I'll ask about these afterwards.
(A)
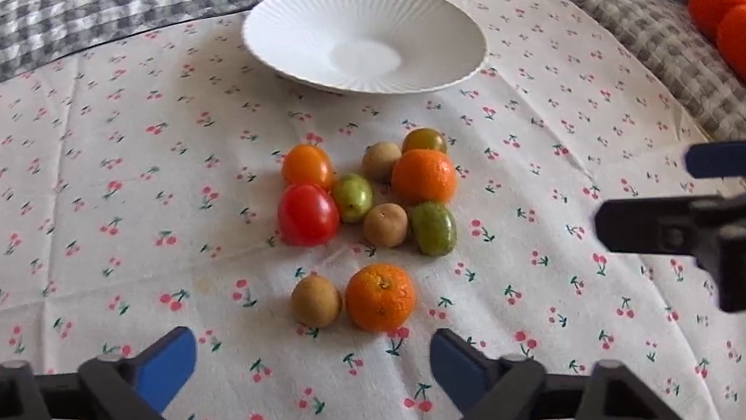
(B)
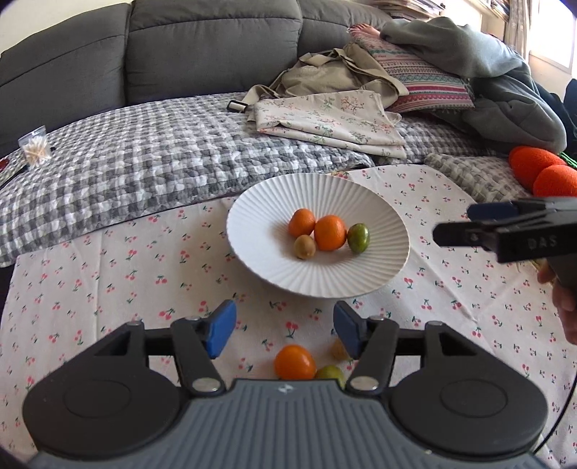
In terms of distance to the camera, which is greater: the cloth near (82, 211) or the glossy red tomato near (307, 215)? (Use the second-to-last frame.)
The cloth
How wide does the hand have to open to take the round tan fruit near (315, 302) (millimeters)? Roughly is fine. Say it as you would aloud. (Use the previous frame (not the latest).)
Twenty-six millimetres
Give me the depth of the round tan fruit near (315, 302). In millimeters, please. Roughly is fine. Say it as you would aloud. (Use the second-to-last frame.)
Two hundred twenty-three millimetres
